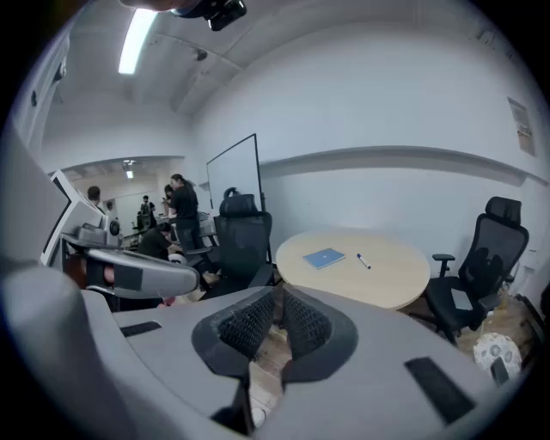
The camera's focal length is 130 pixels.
the depth at the surface at (155, 206) in cm? No need to be exact. Leave out the unit.
352
Can you tell how far the whiteboard located at (234, 168) is from the camera in cm? No need to be exact. Leave out the unit.
151
How far does the camera sit from the surface at (295, 184) in cm? No need to be exact. Leave out the unit.
152
How much farther away does the surface at (286, 235) sit than the surface at (367, 221) in cm? No need to be exact. Leave out the unit.
62
Find the distance between the surface at (237, 223) and the camera. [cm] No need to be exact. Leave out the unit.
108
What's the as-the-crow-flies distance from the surface at (295, 184) to the whiteboard located at (234, 168) in cm? No need to be exact. Leave out the unit.
78
